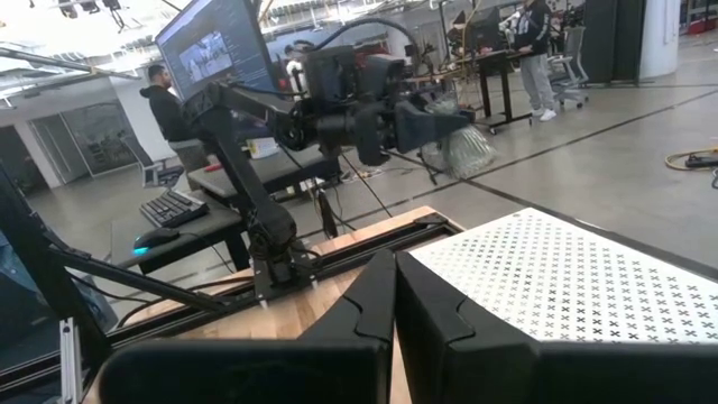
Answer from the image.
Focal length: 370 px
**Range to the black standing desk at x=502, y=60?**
4422 millimetres

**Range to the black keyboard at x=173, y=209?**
1186 millimetres

